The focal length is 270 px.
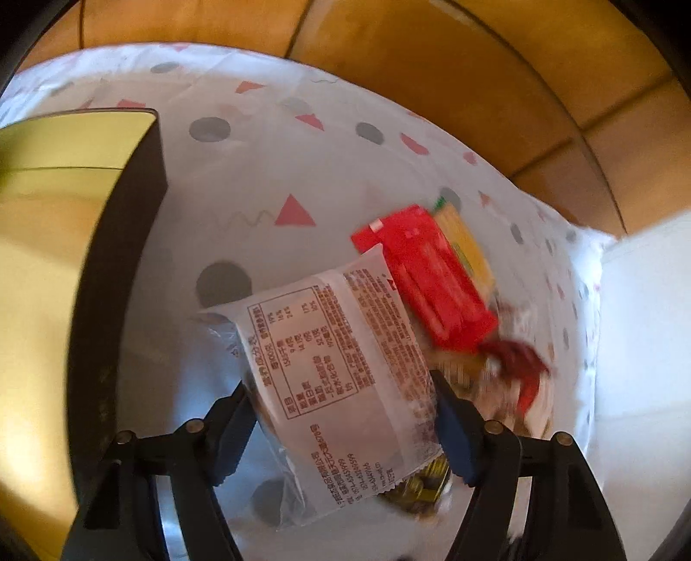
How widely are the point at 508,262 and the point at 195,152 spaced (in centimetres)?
31.0

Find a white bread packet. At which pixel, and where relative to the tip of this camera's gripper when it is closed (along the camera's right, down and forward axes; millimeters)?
(341, 376), offset (0, -10, -47)

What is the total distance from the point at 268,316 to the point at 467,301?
14.3 cm

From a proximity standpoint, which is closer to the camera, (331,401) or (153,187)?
(331,401)

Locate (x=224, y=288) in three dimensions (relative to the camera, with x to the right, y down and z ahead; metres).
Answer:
(-0.061, -0.006, 0.128)

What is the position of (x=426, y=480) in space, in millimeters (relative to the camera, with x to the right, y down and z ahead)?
(47, 102, 119)

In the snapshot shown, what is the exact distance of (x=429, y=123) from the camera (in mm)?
268

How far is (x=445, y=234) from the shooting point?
189mm

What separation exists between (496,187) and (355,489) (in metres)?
0.372

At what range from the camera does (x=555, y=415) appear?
242 mm

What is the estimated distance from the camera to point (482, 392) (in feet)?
0.480

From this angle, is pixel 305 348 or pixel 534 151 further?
pixel 534 151

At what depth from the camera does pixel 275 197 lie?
153mm

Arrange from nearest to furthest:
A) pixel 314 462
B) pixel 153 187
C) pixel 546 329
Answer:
pixel 314 462
pixel 153 187
pixel 546 329

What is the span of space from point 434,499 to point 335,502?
8.7 centimetres

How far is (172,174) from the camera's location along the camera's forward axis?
0.126 metres

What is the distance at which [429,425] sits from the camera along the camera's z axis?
0.281ft

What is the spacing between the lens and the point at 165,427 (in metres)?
0.096
